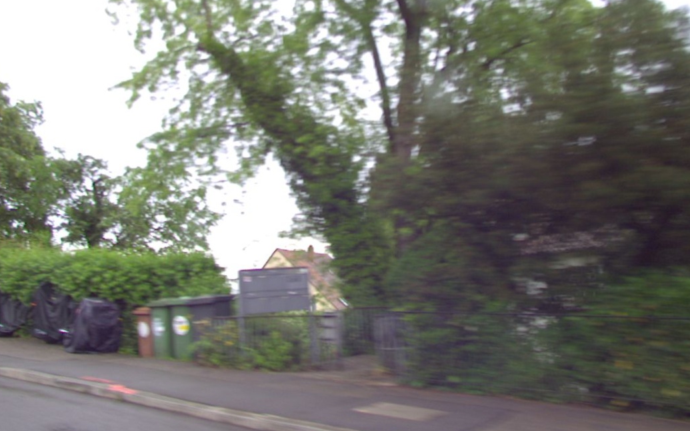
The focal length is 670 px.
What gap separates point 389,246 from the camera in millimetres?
13883

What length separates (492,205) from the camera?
7260 mm

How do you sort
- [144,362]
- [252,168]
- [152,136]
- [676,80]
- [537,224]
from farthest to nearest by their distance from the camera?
[152,136], [252,168], [144,362], [537,224], [676,80]

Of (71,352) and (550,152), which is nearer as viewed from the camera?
(550,152)

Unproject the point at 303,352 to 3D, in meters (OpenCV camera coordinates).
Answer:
(-0.70, 2.17, 10.72)

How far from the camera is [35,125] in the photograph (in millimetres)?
22260

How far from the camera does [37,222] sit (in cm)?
2038

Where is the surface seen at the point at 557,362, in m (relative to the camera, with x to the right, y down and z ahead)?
(2.30, 1.56, 7.24)

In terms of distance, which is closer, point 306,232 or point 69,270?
point 69,270

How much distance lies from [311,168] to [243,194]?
247cm

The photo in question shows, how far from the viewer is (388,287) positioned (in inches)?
536

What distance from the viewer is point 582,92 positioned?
588 centimetres

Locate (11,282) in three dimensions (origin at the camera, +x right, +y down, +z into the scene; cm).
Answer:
(-695, 134, 1355)

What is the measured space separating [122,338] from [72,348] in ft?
2.80

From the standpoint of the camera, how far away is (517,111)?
669 cm

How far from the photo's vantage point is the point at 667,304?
632 centimetres

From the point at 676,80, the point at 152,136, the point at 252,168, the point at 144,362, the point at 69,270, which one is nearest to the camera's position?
the point at 676,80

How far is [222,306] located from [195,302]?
42 centimetres

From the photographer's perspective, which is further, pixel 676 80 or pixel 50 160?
pixel 50 160

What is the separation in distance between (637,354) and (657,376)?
0.86ft

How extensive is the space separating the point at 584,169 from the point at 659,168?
77 centimetres

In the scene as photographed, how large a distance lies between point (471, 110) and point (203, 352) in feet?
17.2

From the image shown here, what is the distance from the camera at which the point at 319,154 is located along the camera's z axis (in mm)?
12778
